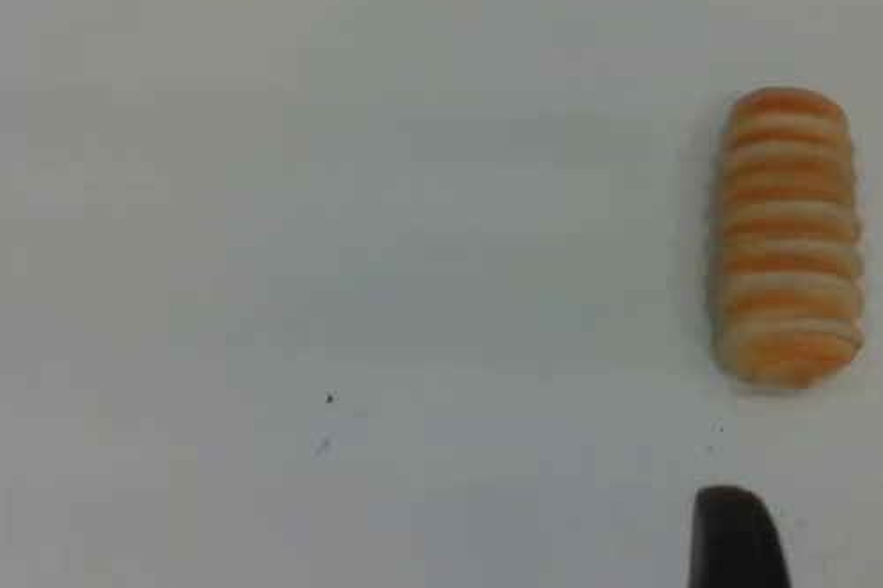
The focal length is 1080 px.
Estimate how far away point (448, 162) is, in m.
0.520
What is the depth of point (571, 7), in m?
0.564
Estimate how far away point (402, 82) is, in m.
0.538
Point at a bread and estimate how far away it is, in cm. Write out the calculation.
Location: (784, 237)
Edge pixels: (715, 240), (859, 237)
Size in the image = √((859 − 715)² + (240 − 237)²) = 144 px
Physical size ≈ 6.2 cm
Distance from the camera = focal length × physical size ÷ size in the image = 1080 × 6.2 ÷ 144 = 46.5 cm
